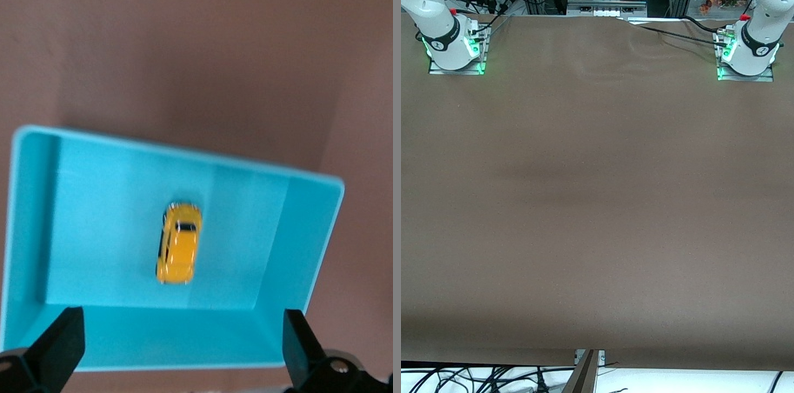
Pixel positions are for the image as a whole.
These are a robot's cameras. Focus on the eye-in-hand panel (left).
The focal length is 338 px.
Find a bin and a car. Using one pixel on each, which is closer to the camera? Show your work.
Bin: at (27, 236), depth ≈ 31.9 cm
Car: at (179, 243), depth ≈ 39.0 cm
Comparison: 31.9 < 39.0
Answer: bin
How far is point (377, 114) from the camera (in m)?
0.45
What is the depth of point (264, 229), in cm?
45.1
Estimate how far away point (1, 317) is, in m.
0.30
